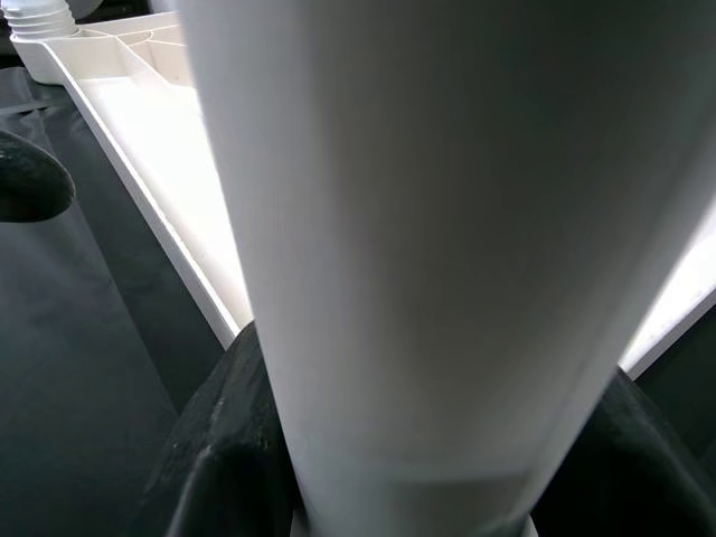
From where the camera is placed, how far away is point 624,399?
0.063 metres

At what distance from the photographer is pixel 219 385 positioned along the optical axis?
0.065 meters

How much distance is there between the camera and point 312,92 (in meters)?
0.042

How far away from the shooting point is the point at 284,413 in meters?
0.060

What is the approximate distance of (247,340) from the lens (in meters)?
0.074

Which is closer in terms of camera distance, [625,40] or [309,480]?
[625,40]

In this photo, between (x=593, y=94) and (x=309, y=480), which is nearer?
(x=593, y=94)

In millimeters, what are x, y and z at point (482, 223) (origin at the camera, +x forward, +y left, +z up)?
(45, -12, 4)

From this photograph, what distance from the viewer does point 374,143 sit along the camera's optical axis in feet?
0.141

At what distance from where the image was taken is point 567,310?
5.1 cm

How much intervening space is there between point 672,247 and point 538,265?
17 mm

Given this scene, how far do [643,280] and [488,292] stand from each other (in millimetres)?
19

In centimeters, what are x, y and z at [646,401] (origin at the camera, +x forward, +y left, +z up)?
(6.5, -4.1, -2.0)

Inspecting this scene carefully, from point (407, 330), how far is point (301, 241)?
0.052 ft

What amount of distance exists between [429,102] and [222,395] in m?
0.047

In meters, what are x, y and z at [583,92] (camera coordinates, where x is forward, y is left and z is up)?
(0.038, -0.019, 0.015)

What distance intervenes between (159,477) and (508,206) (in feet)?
0.168

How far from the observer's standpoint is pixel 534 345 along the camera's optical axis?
0.053 meters

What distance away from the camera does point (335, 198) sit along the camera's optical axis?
0.153 ft
